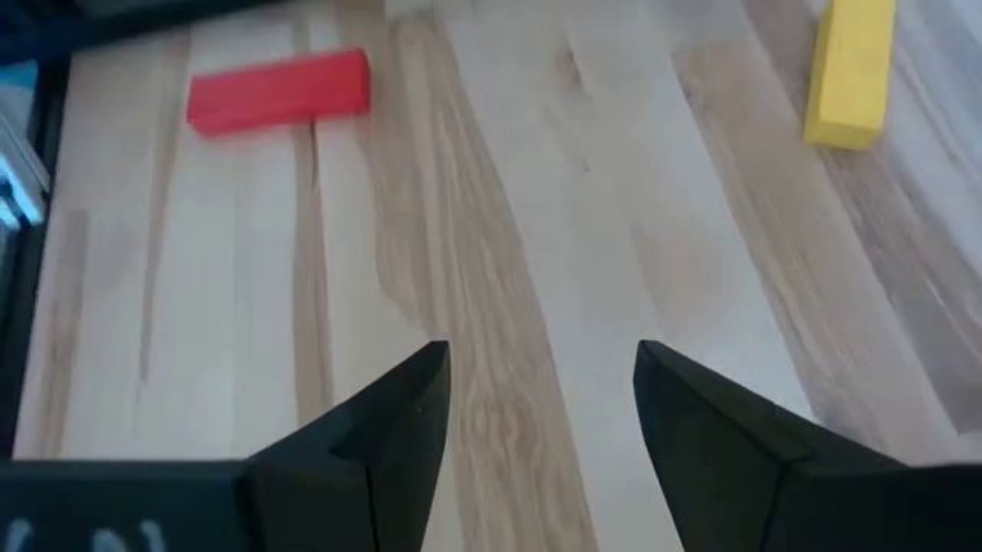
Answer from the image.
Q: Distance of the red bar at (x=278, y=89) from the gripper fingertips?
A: 0.216 metres.
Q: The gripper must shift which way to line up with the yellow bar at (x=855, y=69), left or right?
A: Right.
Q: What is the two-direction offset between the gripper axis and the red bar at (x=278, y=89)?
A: Left: 0.122 metres, up: 0.058 metres.
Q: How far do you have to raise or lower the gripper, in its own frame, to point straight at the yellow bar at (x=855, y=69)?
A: Up: 0.066 metres.
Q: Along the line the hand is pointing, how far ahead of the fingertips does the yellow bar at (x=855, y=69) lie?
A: 0.129 metres.
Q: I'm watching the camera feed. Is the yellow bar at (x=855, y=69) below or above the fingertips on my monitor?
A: Above.
